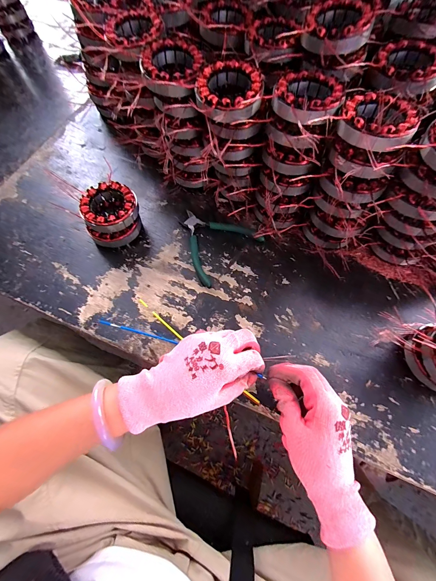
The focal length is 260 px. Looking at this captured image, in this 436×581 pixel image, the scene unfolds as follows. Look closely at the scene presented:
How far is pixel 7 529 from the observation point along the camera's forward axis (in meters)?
0.316

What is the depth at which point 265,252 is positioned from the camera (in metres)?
0.444

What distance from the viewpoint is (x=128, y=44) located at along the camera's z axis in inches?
14.21

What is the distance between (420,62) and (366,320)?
0.360 m

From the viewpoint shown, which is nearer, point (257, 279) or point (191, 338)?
point (191, 338)

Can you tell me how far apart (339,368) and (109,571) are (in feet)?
1.211

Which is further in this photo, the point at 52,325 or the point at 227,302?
the point at 52,325

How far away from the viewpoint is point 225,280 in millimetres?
423

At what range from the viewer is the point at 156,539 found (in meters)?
0.358

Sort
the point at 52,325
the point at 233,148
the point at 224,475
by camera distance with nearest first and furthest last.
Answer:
the point at 233,148 < the point at 52,325 < the point at 224,475

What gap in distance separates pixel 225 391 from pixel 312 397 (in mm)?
86

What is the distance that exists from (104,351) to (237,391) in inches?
13.62

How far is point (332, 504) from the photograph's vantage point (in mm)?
227

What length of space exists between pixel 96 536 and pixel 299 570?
11.29 inches

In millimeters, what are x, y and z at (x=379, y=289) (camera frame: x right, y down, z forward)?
(253, -1, 408)

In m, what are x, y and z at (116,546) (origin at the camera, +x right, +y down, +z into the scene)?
(-0.127, 0.322, 0.329)

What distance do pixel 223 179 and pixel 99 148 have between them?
0.979 feet

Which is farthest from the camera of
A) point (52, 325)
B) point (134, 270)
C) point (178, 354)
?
point (52, 325)

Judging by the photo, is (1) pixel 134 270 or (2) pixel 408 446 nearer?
(2) pixel 408 446

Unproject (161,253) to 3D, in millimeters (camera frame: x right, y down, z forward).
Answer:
(-97, -64, 447)

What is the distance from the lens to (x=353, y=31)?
0.328 m

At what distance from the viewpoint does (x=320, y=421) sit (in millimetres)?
246

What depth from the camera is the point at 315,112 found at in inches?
12.23
